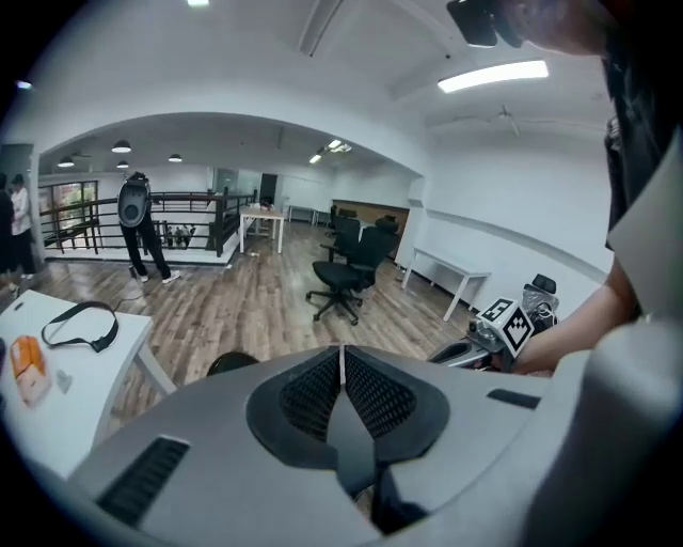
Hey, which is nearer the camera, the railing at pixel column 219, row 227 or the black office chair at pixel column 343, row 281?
the black office chair
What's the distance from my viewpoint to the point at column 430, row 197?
9.7 feet
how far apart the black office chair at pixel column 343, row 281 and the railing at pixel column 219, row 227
6.6 feet
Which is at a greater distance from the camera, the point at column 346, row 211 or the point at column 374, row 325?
the point at column 346, row 211
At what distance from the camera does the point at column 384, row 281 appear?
9.2 feet
